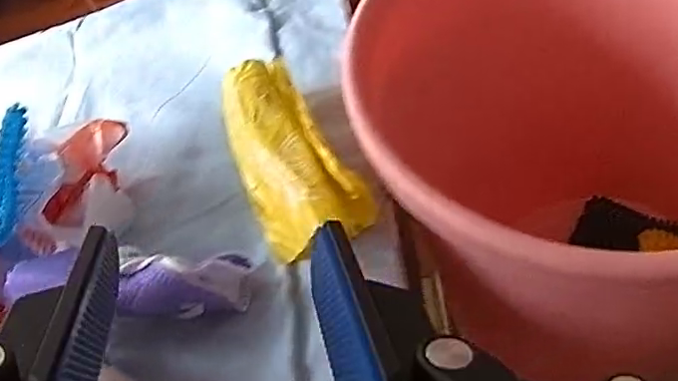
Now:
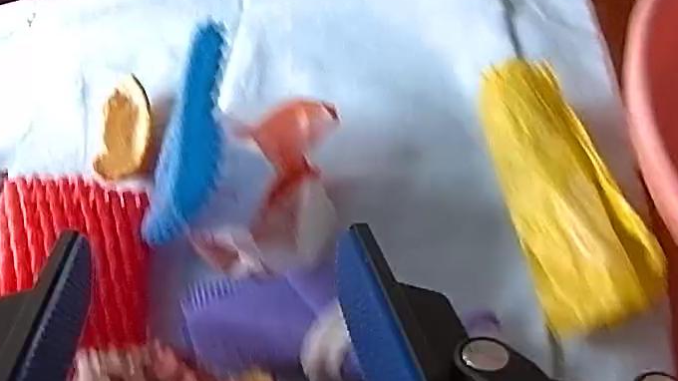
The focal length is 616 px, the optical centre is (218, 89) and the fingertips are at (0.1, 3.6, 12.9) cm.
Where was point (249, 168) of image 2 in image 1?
[50, 175]
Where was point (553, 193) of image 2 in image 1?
[269, 155]
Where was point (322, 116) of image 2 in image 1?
[115, 130]
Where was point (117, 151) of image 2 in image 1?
out of view
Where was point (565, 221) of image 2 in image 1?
[278, 175]
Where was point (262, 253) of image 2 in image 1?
[66, 237]
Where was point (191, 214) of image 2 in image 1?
[14, 218]
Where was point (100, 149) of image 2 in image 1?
out of view
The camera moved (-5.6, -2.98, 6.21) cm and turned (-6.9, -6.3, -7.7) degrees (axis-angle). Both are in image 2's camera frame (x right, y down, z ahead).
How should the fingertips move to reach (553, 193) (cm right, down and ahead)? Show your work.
Match in image 1: (269, 155)
Lens distortion: too large to triangulate
Depth by eye ≈ 15.7 cm
Right of the camera ≈ 9.7 cm
Down from the camera ≈ 3.0 cm
From the fingertips = (right, down, depth) - fingertips = (9.7, 3.0, 15.7) - (0.1, 3.6, 12.9) = (9.6, -0.6, 2.8) cm
Is that point where the fingertips would close? no
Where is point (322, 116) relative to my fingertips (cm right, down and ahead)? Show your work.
Match in image 1: (115, 130)
Lens distortion: small
Corrected for the turn = (115, 130) rotated by (6.9, 6.3, 7.7) degrees = (184, 46)
Disparity in x = 184 - 322 = -138 px
Pixels from centre = 184 - 218 = -34 px
Depth = (focal length · move right - pixels from centre · move ahead) / disparity = (616 · (-5.6) - (-34) · 6.21) / (-138) = (-3449.6 - (-211.14)) / (-138) = -3238.46 / (-138) = 23.5 cm
Right of the camera = (x - centre x) · depth / focal length = (322 - 218) · 23.5 / 616 = 4.0 cm
Down from the camera = (y - centre y) · depth / focal length = (116 - 89) · 23.5 / 616 = 1.0 cm
From the fingertips = (right, down, depth) - fingertips = (4.0, 1.0, 23.5) - (0.1, 3.6, 12.9) = (3.9, -2.6, 10.6) cm
Is that point where the fingertips would close? no
